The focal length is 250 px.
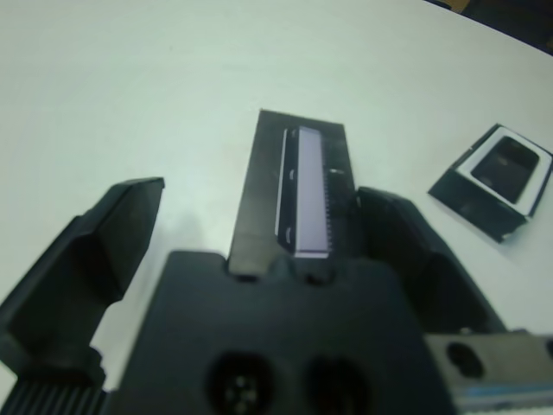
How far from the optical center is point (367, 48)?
34.1 cm

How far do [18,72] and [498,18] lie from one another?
1670mm

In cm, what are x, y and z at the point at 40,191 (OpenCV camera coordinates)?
(-11.6, -0.9, 13.2)

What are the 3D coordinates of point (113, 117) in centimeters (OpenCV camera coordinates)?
(-10.4, -6.4, 17.9)

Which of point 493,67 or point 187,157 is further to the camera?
point 493,67

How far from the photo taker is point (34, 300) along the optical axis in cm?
5.2

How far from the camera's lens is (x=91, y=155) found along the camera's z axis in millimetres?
153

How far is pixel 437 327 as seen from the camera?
0.067 metres

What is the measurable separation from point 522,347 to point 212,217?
0.391 feet

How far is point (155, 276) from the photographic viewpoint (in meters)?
0.112

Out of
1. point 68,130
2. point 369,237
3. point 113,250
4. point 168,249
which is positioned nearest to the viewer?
point 113,250

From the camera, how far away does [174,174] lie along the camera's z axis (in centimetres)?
15.2

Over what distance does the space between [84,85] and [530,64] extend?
27.43 inches

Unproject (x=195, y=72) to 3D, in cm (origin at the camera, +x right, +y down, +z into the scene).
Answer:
(-6.1, -12.6, 23.6)

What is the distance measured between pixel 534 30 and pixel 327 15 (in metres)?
1.236

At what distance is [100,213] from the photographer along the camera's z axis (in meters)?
0.074

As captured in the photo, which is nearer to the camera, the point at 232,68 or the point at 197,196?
the point at 197,196

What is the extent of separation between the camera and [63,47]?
23.7cm

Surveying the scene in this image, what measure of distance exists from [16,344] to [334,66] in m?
0.332

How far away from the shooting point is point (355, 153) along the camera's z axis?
0.616 ft

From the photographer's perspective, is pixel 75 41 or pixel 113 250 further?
pixel 75 41

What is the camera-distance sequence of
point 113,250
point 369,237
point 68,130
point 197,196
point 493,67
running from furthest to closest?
point 493,67 > point 68,130 > point 197,196 > point 369,237 > point 113,250

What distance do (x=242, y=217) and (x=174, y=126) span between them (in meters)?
0.111
